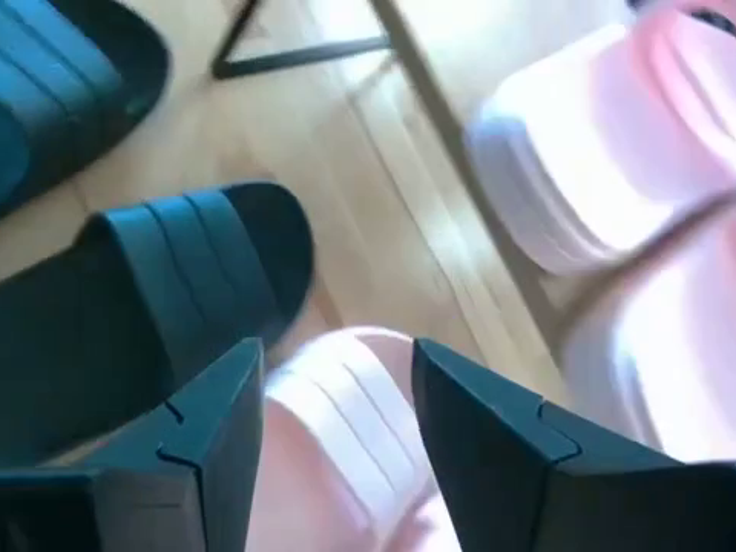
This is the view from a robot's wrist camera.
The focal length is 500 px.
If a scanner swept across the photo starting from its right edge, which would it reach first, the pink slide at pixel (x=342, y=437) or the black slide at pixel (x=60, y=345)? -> the pink slide
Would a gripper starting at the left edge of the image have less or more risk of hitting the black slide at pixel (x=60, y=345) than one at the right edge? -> more
